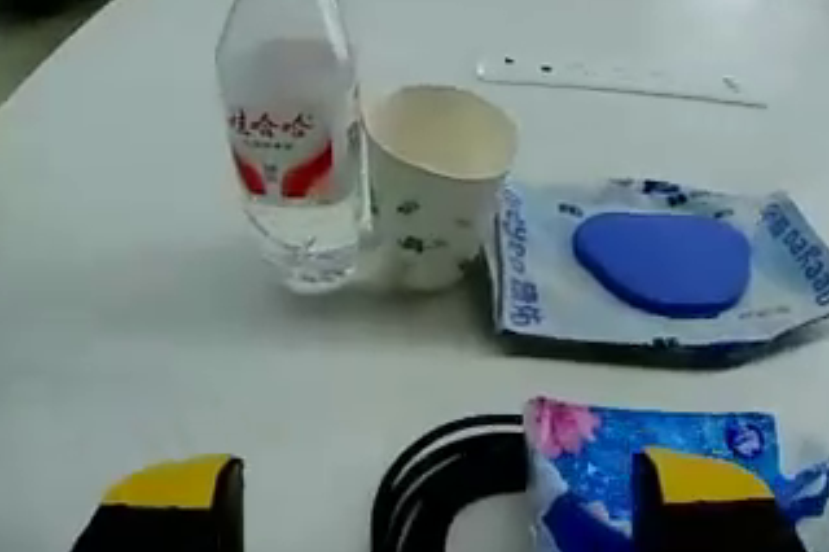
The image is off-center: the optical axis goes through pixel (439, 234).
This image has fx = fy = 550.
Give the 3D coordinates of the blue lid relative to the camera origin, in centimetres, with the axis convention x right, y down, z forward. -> (12.6, 2.4, 27.0)
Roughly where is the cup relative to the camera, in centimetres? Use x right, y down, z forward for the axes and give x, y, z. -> (0.1, -3.4, 25.1)
